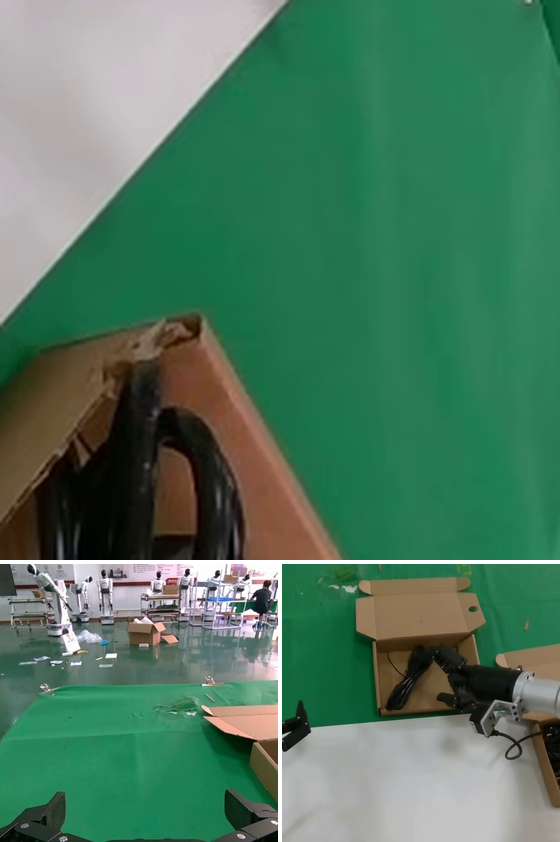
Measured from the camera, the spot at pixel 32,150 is 28.1 cm away.
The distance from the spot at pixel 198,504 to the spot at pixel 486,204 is 35.4 cm.
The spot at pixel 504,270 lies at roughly 55.6 cm from the camera.
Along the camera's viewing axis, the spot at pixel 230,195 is 35.7 cm out.
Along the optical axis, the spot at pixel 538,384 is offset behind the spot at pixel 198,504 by 35.0 cm.
